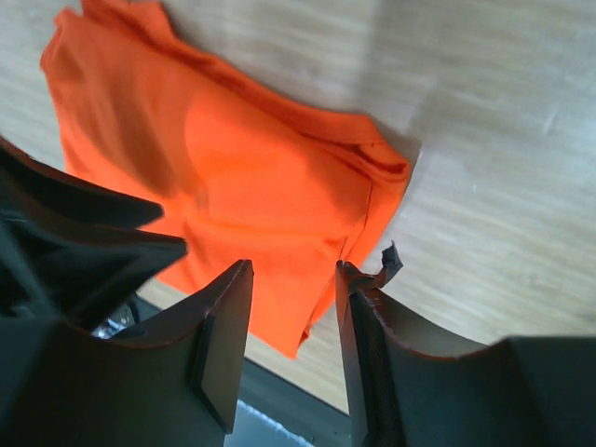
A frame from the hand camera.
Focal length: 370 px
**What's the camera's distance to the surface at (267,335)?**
Depth: 29.2 centimeters.

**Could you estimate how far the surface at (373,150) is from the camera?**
18.5 centimeters.

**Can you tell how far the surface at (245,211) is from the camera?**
Looks like 21.9 centimeters.

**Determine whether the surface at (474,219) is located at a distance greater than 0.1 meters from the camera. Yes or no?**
yes

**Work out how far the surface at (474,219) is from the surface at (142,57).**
That's roughly 19.8 centimeters.

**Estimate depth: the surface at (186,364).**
Depth: 6.3 centimeters.

